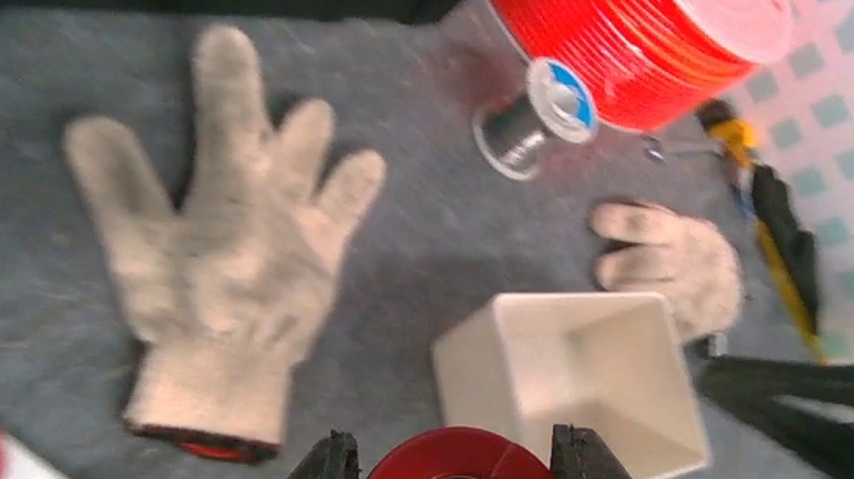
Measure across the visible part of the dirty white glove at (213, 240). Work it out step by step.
Real size ~ 12.8 cm
Endpoints: (80, 189), (336, 289)
Apparent size = sqrt((336 - 80)**2 + (289 - 189)**2) = 275 px
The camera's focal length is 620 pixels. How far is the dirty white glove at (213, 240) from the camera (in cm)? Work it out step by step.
Depth = focal length * real size / apparent size = 620 * 12.8 / 275 = 28.9 cm
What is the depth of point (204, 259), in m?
0.275
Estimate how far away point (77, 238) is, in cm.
27.3
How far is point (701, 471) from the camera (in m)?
0.494
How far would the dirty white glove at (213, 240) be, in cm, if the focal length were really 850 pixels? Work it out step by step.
Depth = focal length * real size / apparent size = 850 * 12.8 / 275 = 39.6 cm
